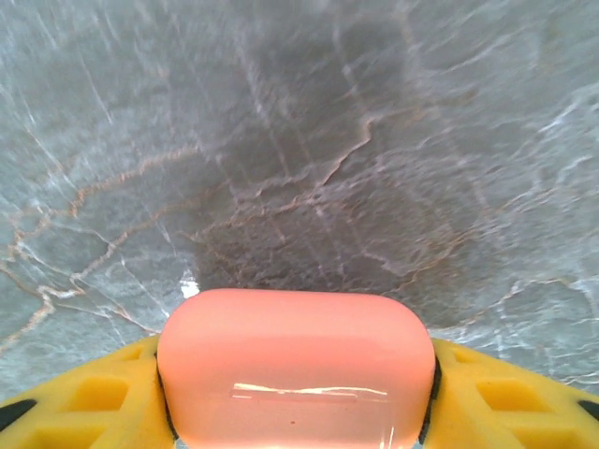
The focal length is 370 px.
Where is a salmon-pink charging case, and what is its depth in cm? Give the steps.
Location: (263, 369)
Edge pixels: (158, 369), (434, 369)
Apparent size = 434 - 158 = 276 px
Real size ≈ 5.6 cm
Depth = focal length * real size / apparent size = 370 * 5.6 / 276 = 7.5 cm
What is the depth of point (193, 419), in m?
0.066
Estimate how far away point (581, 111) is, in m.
0.080
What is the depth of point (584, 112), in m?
0.081
